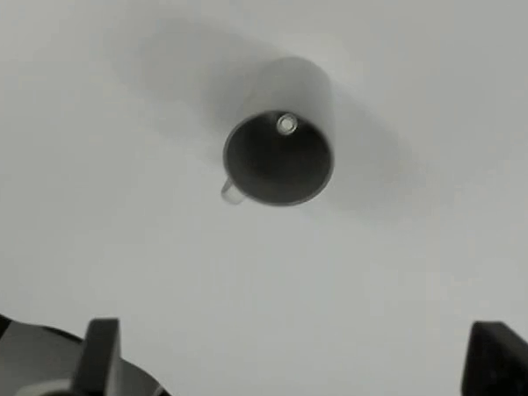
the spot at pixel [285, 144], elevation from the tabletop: 12.8 centimeters
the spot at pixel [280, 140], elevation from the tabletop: 12.7 centimeters
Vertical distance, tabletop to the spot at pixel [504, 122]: 0.0 centimeters
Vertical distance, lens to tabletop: 56.4 centimeters
